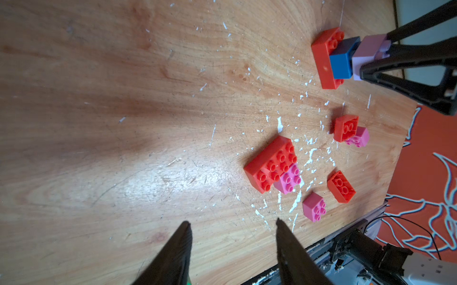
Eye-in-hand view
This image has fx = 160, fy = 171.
Question: Relative to the fingertips, is the pink brick at x=313, y=203 or the lilac brick at x=289, y=179 nearer?
Answer: lilac brick

